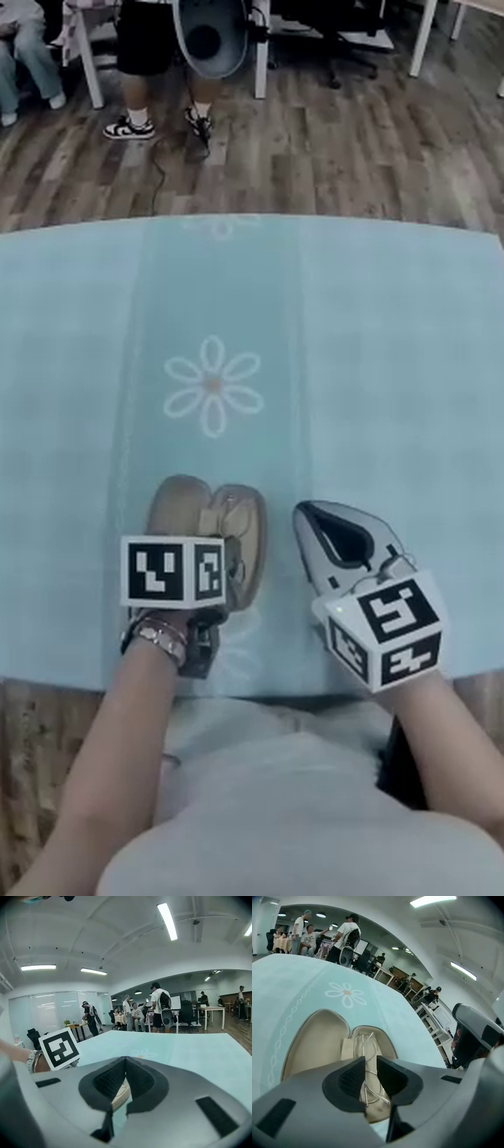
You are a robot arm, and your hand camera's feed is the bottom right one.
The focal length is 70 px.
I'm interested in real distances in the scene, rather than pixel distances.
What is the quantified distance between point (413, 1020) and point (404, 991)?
534.7 cm

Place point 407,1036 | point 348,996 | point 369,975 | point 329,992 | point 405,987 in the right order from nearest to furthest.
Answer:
1. point 329,992
2. point 348,996
3. point 407,1036
4. point 369,975
5. point 405,987

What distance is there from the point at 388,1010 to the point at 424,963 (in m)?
4.507

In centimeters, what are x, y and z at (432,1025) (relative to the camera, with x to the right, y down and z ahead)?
(303.0, 18.1, 369.2)

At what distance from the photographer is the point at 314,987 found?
17.0 centimetres

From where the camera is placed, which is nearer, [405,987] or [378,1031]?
[378,1031]

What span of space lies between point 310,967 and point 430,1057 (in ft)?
2.340

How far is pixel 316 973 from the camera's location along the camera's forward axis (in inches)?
8.48

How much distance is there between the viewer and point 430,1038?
0.452m

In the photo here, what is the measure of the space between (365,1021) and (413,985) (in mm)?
5853

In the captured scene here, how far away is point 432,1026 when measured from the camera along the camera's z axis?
3690 mm

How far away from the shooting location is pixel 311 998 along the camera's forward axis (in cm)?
14.6

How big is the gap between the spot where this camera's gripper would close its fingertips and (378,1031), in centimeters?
8.3

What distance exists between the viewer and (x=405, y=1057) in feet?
0.705

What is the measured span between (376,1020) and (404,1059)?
0.151 meters

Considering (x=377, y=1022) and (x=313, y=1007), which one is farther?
(x=377, y=1022)

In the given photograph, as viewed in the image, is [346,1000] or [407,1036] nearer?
[346,1000]

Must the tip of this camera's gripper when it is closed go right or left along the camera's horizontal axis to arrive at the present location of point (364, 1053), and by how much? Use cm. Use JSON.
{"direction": "left", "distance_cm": 2.3}

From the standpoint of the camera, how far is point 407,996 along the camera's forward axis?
516.9 centimetres

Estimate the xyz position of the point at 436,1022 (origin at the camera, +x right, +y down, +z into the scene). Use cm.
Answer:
(129.5, 0.9, 145.9)

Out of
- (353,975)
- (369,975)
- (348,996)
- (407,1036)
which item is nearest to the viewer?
(348,996)

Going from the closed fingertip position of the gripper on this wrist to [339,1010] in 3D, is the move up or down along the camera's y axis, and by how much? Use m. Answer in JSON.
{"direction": "up", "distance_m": 0.081}

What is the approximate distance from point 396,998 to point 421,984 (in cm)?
529.4

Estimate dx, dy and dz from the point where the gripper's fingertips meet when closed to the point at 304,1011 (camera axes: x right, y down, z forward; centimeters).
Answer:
(-15.5, -7.5, 0.7)

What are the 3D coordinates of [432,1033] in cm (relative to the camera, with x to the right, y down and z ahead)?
(122.6, 26.7, 148.3)

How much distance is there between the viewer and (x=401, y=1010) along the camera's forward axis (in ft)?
1.436

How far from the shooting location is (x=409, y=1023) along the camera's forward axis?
1.259 feet
